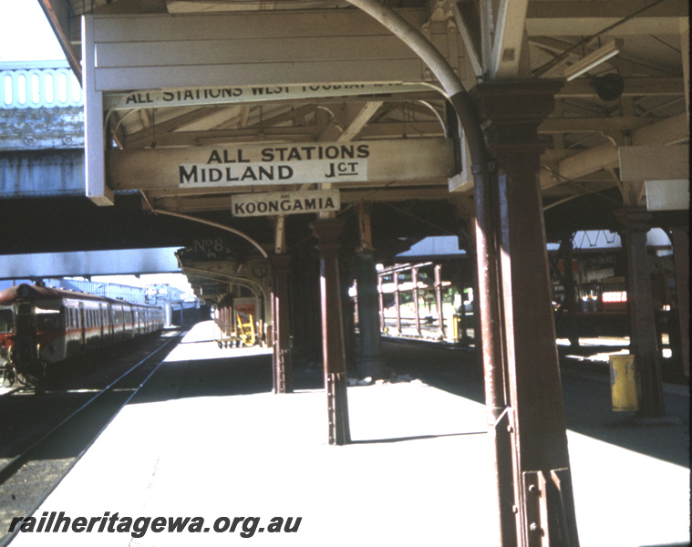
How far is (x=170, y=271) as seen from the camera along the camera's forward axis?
127 feet

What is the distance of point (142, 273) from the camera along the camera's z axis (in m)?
39.0

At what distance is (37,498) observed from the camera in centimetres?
802

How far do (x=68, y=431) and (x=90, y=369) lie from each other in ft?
51.2

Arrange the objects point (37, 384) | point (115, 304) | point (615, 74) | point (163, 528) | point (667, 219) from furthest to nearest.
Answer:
point (115, 304) > point (37, 384) > point (667, 219) > point (615, 74) > point (163, 528)

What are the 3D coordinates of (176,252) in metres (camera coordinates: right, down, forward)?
(-5.49, -0.66, 22.73)

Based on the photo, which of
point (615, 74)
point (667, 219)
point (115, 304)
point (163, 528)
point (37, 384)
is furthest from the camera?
point (115, 304)

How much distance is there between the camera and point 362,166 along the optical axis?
6.40m

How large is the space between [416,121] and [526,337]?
6435 mm

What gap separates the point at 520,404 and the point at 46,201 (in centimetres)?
1636

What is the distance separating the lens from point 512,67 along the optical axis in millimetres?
4301

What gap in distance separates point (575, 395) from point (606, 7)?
860 cm

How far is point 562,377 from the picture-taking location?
15406 millimetres

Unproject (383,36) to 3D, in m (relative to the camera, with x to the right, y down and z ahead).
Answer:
(0.32, -2.05, 6.05)

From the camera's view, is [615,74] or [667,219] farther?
[667,219]

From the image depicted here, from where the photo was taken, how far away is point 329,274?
9.52m

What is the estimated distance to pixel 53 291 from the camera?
21.7m

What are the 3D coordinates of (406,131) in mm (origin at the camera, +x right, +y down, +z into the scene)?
(843, -1986, 9828)

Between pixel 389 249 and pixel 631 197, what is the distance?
12.4 m

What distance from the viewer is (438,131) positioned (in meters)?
10.7

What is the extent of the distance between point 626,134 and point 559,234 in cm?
1394

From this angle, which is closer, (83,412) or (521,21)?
(521,21)

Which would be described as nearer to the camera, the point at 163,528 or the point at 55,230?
the point at 163,528
